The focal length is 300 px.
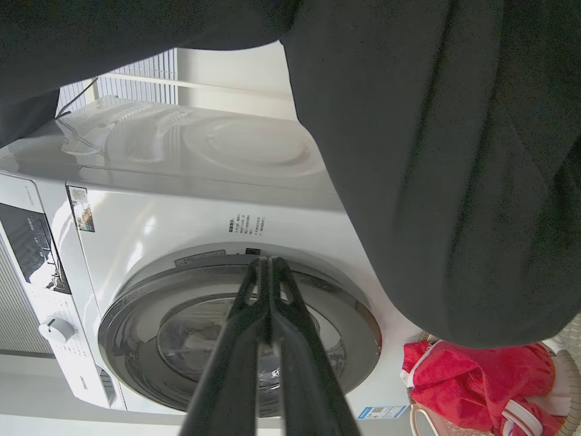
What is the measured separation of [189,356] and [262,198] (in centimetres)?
37.4

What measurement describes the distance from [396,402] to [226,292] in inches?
22.73

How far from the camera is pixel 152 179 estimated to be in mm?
408

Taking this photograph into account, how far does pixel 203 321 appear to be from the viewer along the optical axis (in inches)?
19.87

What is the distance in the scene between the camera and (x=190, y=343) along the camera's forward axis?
0.538 m

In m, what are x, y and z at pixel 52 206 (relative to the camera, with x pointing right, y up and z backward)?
(-0.330, 0.017, -0.382)

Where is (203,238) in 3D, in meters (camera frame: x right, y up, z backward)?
(-0.124, -0.028, -0.416)

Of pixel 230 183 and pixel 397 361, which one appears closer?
pixel 230 183

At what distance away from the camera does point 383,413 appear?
2.466ft

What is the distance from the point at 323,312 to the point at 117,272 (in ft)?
1.093

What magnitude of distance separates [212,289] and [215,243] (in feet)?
0.240

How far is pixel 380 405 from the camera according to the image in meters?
0.732

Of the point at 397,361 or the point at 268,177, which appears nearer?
the point at 268,177

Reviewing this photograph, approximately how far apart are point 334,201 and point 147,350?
0.419 meters

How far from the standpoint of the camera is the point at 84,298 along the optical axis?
487mm

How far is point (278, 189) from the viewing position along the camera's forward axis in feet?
1.441

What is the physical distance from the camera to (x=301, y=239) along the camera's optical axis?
1.413 feet

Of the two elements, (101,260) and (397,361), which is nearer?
(101,260)

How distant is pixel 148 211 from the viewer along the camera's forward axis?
0.389m

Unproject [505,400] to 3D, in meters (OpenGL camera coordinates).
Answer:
(0.289, -0.246, -0.403)

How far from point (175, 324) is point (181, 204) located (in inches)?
9.17
